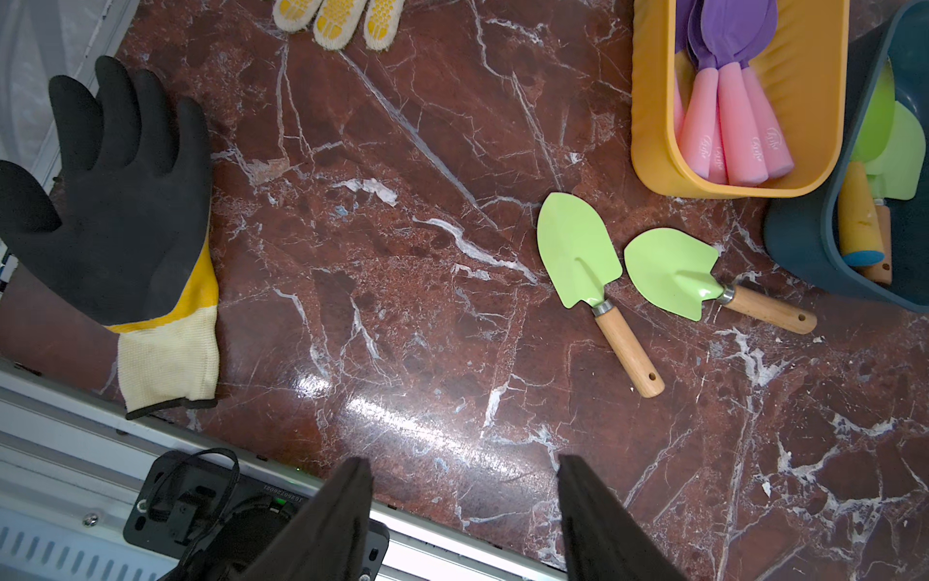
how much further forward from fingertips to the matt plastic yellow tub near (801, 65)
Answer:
28.8 centimetres
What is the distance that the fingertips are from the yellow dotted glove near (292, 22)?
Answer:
33.6 centimetres
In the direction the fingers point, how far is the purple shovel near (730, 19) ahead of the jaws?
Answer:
30.4 centimetres
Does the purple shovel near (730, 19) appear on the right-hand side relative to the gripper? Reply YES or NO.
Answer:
YES
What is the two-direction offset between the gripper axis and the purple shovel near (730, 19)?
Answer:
24.4 centimetres right and 16.0 centimetres up
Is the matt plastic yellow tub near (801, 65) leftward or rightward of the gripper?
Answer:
right
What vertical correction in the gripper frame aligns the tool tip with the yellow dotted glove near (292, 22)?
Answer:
15.0 centimetres up
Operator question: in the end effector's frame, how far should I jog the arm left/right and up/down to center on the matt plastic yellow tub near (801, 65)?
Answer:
31.0 centimetres right and 12.4 centimetres up
